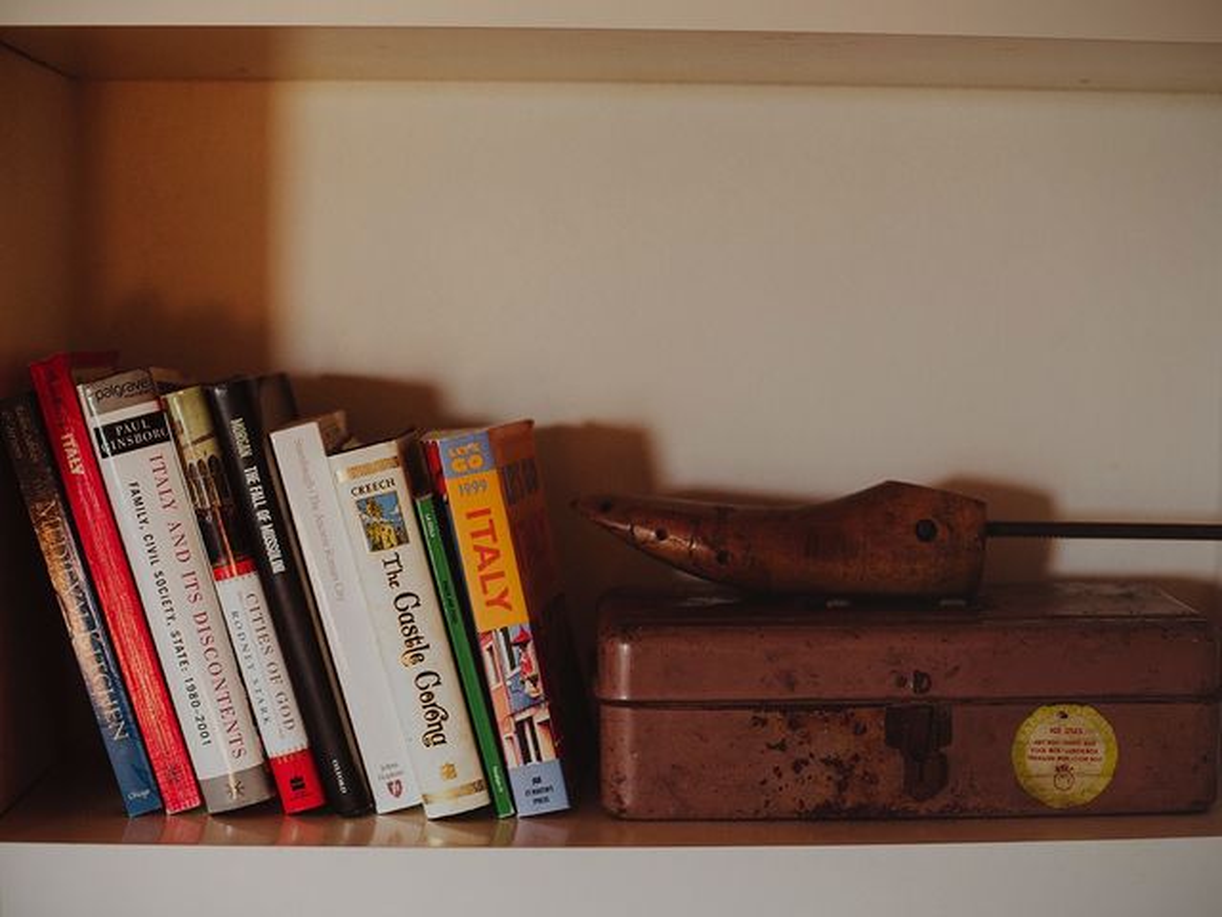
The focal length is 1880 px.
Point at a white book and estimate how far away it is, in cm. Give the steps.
Pixel: (174, 587)
Endpoints: (113, 377), (243, 805)
Apparent size = √((243 − 113)² + (805 − 377)²) = 447 px
Physical size ≈ 23.2 cm
Depth = focal length × physical size / apparent size = 1880 × 23.2 / 447 = 97.6 cm
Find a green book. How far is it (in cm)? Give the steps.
Pixel: (463, 654)
Endpoints: (421, 497), (508, 814)
Apparent size = √((508 − 421)² + (814 − 497)²) = 329 px
Physical size ≈ 17.1 cm
Depth = focal length × physical size / apparent size = 1880 × 17.1 / 329 = 97.7 cm
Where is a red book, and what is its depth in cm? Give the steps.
Pixel: (111, 568)
Endpoints: (50, 358), (180, 809)
Apparent size = √((180 − 50)² + (809 − 358)²) = 469 px
Physical size ≈ 24.4 cm
Depth = focal length × physical size / apparent size = 1880 × 24.4 / 469 = 97.8 cm
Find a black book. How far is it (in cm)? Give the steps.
Pixel: (287, 575)
Endpoints: (237, 381), (348, 812)
Apparent size = √((348 − 237)² + (812 − 381)²) = 445 px
Physical size ≈ 23.3 cm
Depth = focal length × physical size / apparent size = 1880 × 23.3 / 445 = 98.4 cm
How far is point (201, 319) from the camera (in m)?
1.10
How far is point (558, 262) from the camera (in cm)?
110.3
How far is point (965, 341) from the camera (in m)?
1.11
